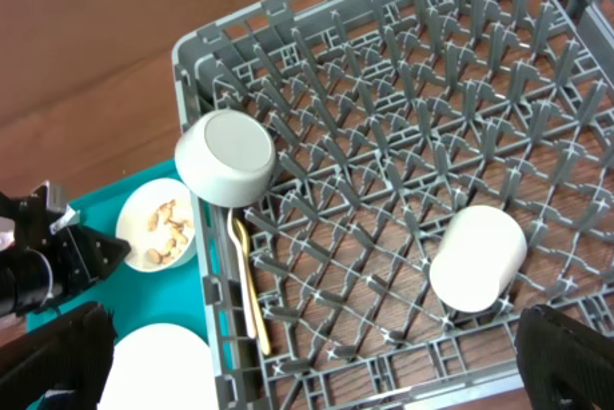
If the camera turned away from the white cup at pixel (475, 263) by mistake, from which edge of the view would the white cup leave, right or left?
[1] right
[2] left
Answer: 1
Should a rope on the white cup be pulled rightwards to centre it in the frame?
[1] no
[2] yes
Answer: 1
